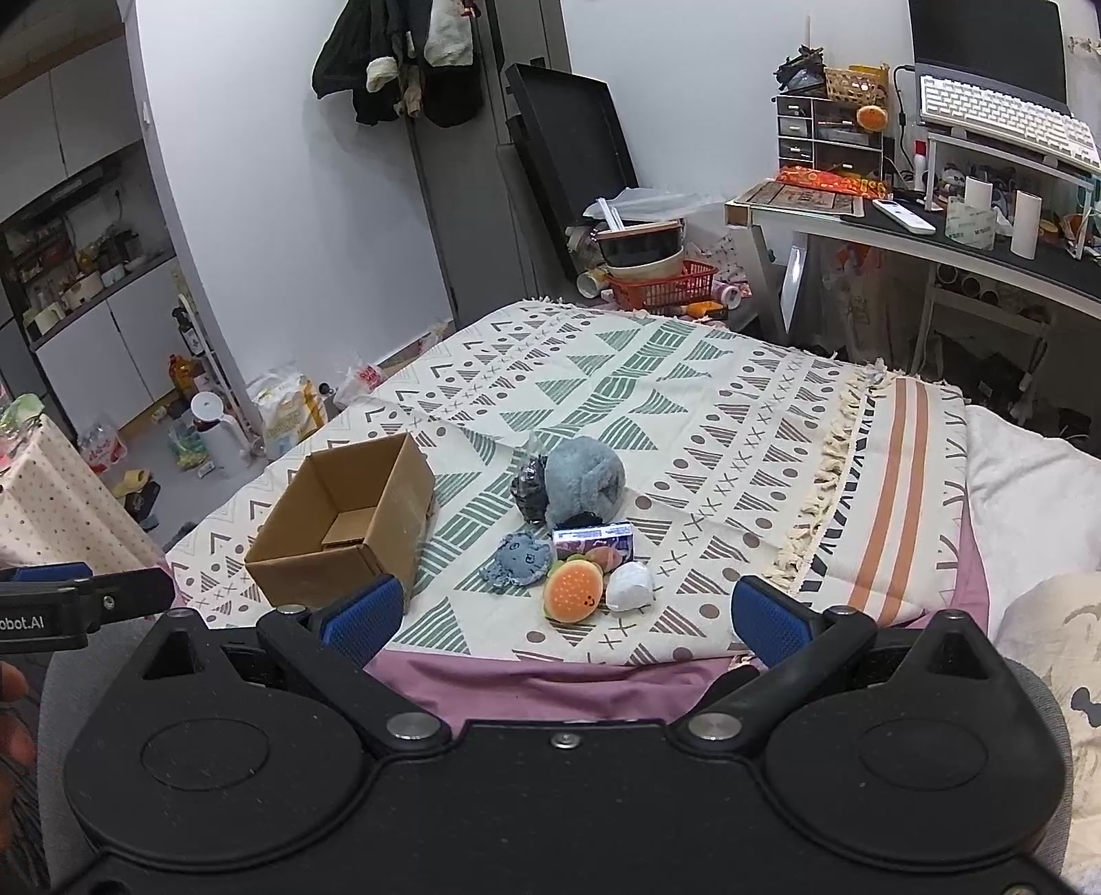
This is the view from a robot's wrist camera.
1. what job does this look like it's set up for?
Probably packing the small items into the box
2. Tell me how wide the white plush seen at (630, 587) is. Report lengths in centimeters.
About 4.1 cm.
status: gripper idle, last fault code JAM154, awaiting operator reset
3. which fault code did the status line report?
JAM154
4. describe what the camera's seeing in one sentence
A black gripper with blue pads faces a bed with a patterned cover, holding an open cardboard box and a small pile of plush toys, with a cluttered desk behind.
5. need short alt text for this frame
Gripper view of plush toys and an open cardboard box on a patterned bedspread.
